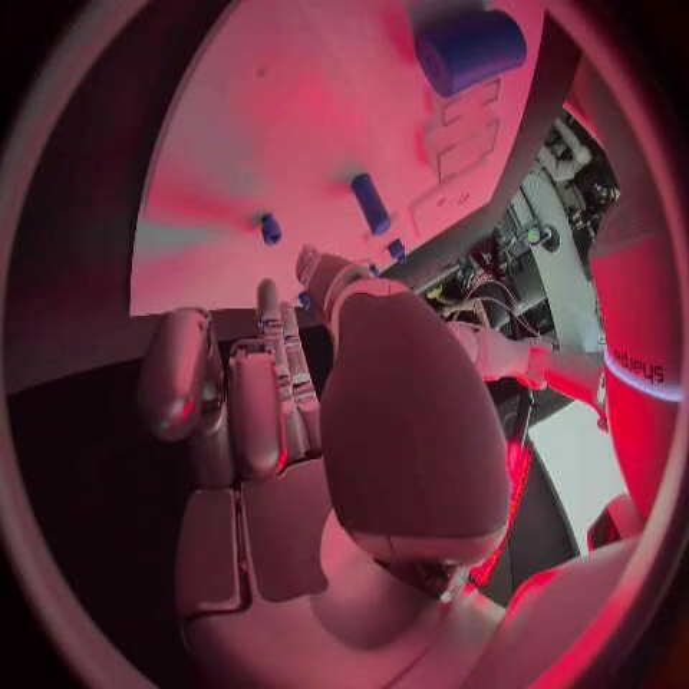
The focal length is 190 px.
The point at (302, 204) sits 5.2 in from the camera.
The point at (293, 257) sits 7.5 in from the camera.
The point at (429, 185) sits 7.0 in from the camera.
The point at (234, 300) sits 7.8 in from the camera.
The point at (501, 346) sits 14.9 in from the camera.
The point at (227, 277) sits 6.3 in from the camera.
